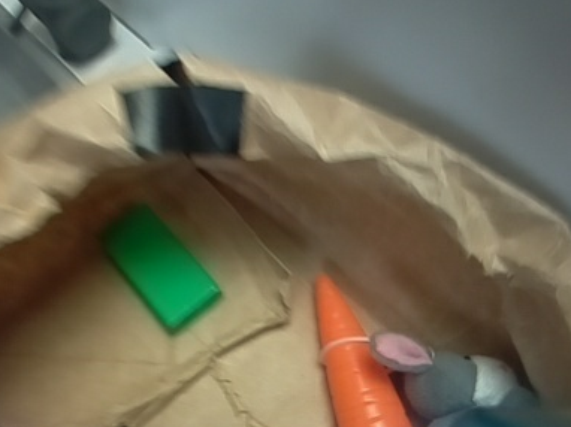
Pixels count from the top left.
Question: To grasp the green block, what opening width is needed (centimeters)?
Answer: 3.1 centimeters

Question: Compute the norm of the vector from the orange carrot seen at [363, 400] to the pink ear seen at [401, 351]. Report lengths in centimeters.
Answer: 2.9 centimeters

